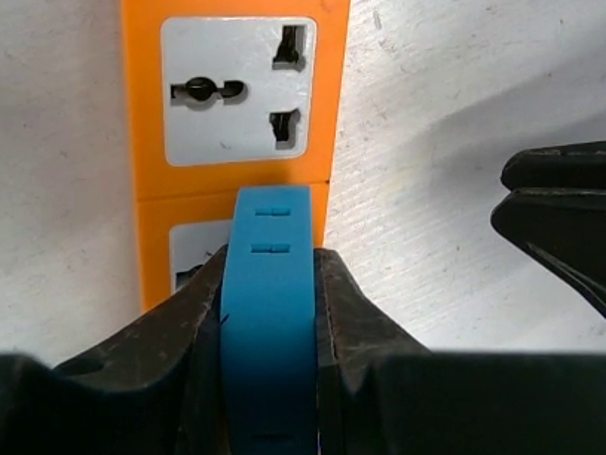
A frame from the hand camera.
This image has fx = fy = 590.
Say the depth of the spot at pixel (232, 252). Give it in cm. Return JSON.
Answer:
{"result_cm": 11.1}
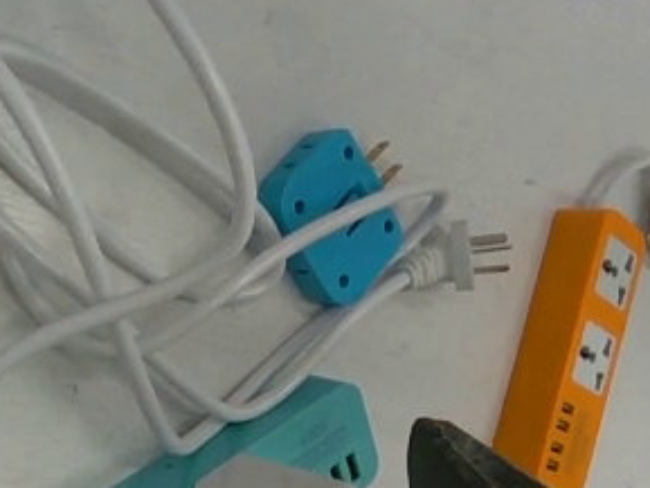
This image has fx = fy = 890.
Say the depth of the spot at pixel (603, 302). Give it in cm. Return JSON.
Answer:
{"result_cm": 49.7}
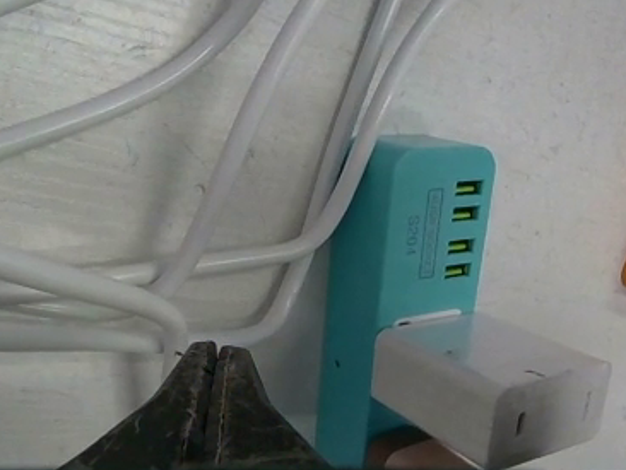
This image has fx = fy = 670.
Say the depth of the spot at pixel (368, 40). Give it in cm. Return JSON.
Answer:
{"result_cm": 24.3}
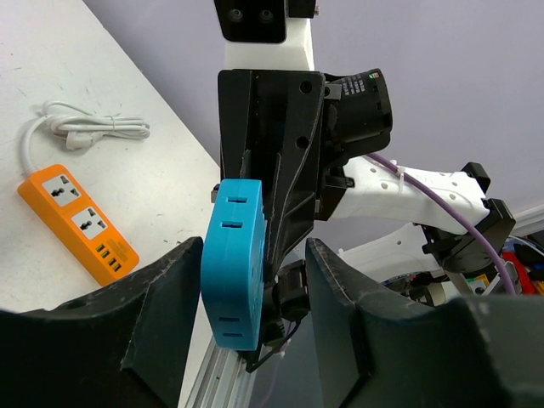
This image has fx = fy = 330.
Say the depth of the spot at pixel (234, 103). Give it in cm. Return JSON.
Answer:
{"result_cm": 19.8}
